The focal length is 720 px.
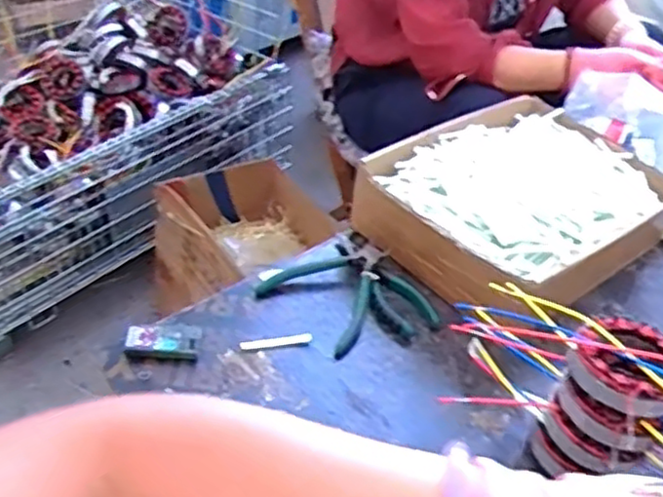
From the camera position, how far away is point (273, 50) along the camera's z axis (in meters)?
1.668

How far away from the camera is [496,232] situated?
73.1 centimetres

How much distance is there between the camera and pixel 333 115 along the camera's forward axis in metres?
1.416

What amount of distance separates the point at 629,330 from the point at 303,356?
0.937 ft

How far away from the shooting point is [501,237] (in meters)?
0.729

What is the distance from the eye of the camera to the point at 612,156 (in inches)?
34.78

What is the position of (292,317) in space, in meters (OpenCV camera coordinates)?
(-0.039, 0.069, 0.722)

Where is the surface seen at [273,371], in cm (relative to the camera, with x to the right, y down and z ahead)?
(-5.4, 11.6, 66.9)

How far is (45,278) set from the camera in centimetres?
131.5

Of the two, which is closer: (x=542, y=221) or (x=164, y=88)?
(x=542, y=221)

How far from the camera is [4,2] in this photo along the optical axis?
189.6 cm

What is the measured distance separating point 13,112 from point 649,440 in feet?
4.490

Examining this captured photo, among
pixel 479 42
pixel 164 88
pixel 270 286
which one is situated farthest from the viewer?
pixel 164 88

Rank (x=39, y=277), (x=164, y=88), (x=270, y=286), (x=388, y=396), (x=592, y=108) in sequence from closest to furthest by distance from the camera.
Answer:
(x=388, y=396) → (x=270, y=286) → (x=592, y=108) → (x=39, y=277) → (x=164, y=88)

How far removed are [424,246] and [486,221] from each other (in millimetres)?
68

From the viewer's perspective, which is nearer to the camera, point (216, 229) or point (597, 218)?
point (597, 218)

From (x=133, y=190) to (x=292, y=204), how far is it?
1.024 ft

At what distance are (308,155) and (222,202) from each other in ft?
1.385

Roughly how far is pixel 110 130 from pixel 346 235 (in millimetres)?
804

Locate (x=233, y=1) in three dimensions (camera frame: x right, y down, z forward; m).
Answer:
(-0.230, -0.578, 1.691)

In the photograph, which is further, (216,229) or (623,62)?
(216,229)

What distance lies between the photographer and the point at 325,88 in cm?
140.8

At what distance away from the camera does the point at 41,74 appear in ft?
5.026
